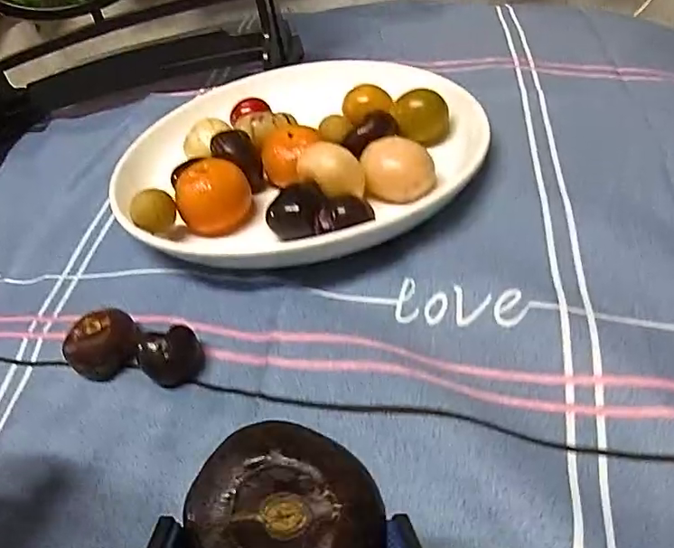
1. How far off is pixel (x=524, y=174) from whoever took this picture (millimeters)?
334 mm
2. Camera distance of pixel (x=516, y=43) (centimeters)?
47.7 cm
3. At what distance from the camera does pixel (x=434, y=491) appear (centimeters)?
19.8 cm
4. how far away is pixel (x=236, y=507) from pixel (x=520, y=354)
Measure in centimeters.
16.9 cm
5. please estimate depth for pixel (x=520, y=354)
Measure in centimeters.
23.9 cm
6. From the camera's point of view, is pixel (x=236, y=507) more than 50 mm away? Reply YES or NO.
YES
